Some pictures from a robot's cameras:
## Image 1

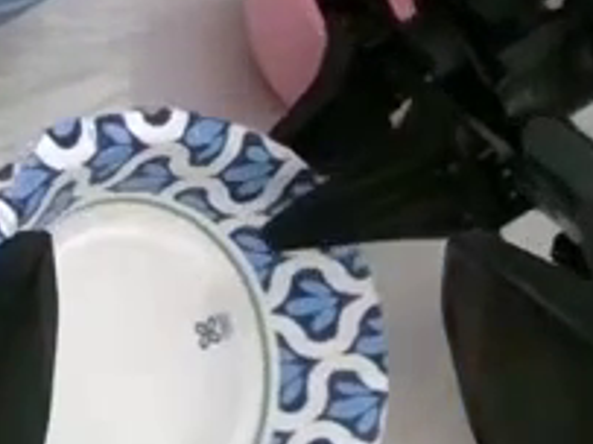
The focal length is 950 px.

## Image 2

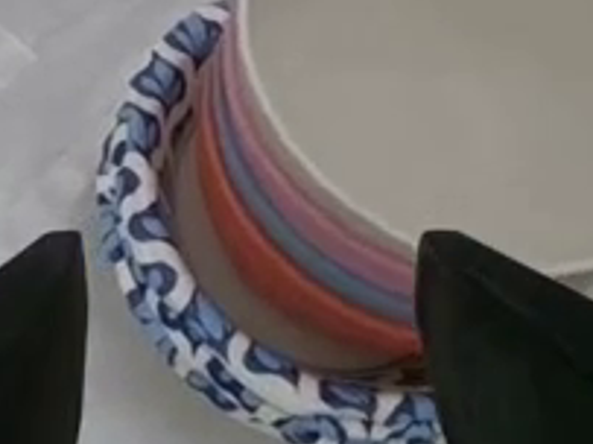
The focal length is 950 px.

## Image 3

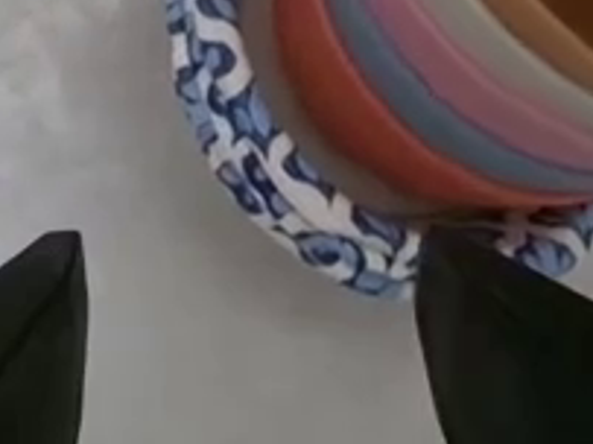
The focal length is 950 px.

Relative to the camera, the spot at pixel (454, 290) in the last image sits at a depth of 9.9 cm.
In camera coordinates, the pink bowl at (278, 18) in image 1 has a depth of 45.2 cm.
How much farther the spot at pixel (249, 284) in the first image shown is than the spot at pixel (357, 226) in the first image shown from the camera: 5.4 cm.
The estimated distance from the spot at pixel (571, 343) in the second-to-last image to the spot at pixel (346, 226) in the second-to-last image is 16.8 cm.
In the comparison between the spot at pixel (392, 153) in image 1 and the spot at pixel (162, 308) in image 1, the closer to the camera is the spot at pixel (392, 153) in image 1.
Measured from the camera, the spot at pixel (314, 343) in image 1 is 40.6 cm away.
